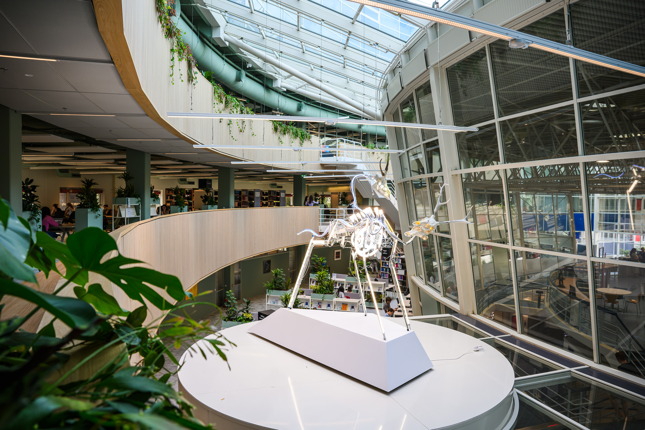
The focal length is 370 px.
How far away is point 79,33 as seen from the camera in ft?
10.6

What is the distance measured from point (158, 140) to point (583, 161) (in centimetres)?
785

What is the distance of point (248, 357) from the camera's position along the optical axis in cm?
514

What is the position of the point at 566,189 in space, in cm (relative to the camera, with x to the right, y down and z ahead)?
(341, -36, 523)

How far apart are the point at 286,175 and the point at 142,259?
47.9ft

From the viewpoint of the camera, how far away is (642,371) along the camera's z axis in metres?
4.68

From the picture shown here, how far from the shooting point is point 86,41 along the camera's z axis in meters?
3.37

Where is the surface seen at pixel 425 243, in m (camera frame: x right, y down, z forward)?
(2.55, 0.71, 9.25)

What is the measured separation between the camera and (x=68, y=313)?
1.78ft

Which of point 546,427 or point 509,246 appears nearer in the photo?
point 546,427

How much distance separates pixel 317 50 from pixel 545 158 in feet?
27.9

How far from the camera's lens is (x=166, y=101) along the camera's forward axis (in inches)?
237

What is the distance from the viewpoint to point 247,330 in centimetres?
621

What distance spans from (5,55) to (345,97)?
12.3 metres

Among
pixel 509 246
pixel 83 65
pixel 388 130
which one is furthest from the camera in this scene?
pixel 388 130

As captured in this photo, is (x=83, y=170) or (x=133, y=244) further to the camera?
(x=83, y=170)

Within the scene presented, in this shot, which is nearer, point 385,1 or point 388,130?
point 385,1

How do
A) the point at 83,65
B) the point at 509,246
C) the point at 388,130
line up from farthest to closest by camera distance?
the point at 388,130, the point at 509,246, the point at 83,65

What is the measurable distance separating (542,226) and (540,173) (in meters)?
0.82

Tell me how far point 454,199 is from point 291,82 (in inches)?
449

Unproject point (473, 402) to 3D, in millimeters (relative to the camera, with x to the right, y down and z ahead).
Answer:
(1626, 2022, 4035)

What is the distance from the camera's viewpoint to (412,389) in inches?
170

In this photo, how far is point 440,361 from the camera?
5.19 meters
